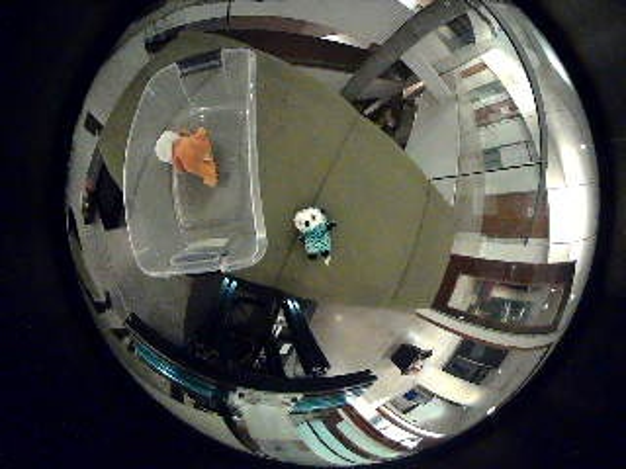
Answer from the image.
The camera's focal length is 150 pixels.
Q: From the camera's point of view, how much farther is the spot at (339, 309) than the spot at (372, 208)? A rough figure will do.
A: 546 millimetres
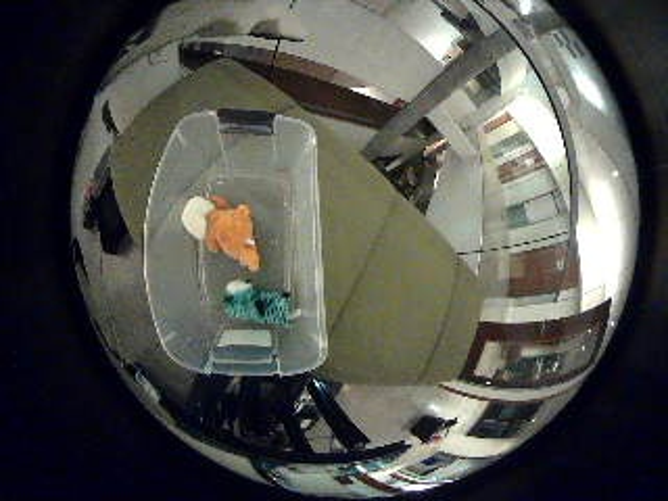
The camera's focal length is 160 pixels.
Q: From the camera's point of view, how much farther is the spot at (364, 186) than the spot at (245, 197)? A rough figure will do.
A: 214 millimetres
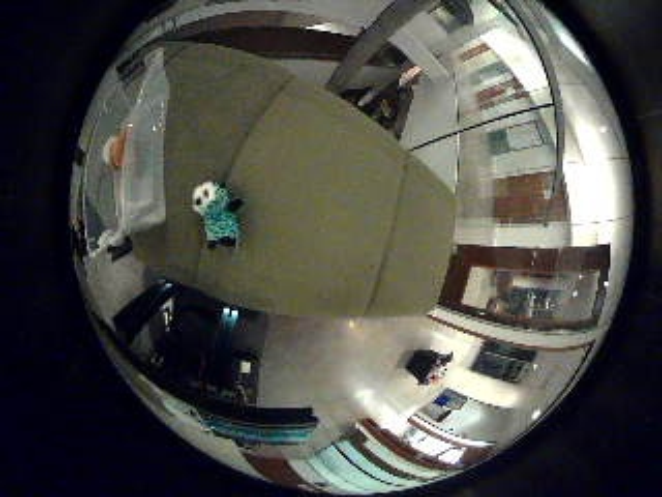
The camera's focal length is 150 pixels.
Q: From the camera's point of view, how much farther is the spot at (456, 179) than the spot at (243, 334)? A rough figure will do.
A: 1795 millimetres
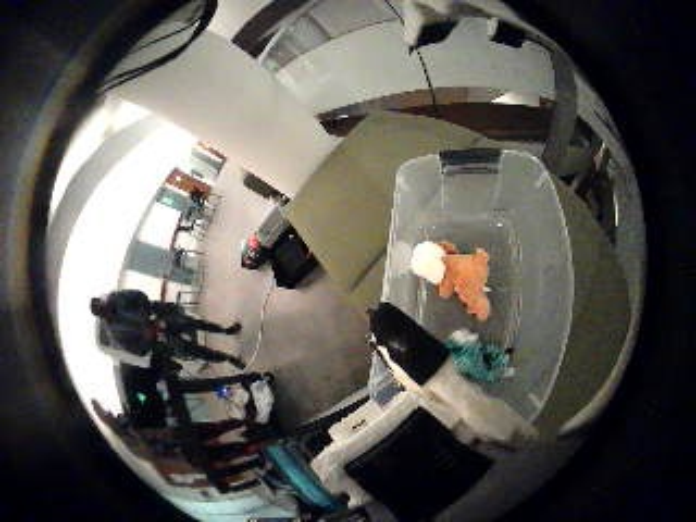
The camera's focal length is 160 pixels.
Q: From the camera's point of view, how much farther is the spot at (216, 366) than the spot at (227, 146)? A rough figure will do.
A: 1204 millimetres
